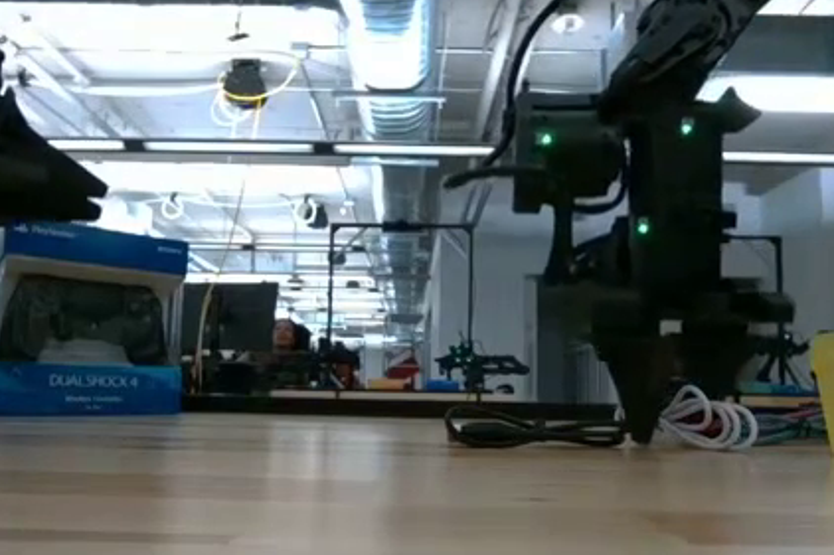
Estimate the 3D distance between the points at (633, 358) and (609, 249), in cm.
7.7
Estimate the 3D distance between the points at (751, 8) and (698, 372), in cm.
22.7
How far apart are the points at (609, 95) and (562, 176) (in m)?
0.058
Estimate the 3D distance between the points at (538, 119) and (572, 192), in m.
0.051
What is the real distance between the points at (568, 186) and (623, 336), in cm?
10.3
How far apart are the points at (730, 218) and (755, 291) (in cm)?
5.8
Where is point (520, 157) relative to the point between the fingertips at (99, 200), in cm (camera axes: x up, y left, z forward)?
1.7, -28.5, -5.1
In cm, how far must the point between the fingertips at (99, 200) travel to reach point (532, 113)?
30.0
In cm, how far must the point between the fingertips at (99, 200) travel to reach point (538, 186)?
30.1
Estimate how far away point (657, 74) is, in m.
0.383
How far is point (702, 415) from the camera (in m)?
0.421
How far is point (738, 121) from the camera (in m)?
0.400
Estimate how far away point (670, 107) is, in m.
0.404
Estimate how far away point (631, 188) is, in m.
0.411
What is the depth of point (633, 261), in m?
0.407
